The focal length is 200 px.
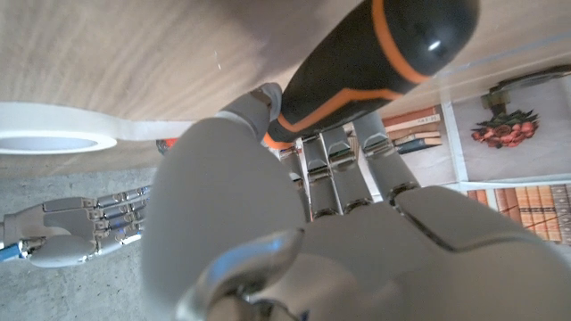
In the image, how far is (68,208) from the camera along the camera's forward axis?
32.7 cm

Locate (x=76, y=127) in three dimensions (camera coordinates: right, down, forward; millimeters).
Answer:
(-205, -36, 199)

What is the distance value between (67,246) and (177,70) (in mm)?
308

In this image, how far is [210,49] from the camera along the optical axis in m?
0.145

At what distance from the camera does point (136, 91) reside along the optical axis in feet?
0.616

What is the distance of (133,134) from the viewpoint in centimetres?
26.6

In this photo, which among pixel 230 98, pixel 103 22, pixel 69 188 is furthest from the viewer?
pixel 69 188

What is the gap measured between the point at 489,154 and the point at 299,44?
0.525 metres

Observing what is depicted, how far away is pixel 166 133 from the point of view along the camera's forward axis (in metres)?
0.318

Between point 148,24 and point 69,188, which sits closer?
point 148,24

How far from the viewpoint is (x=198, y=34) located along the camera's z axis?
0.128 m

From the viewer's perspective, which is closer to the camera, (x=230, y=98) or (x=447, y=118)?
(x=230, y=98)

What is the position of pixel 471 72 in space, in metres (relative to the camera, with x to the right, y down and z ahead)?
(0.276, -0.124, 0.288)

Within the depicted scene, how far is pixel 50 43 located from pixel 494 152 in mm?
674

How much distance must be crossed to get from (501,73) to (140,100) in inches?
20.17

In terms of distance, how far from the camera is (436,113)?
1.592 feet

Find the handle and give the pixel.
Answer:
(376,61)

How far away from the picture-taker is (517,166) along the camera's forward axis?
1.344 feet
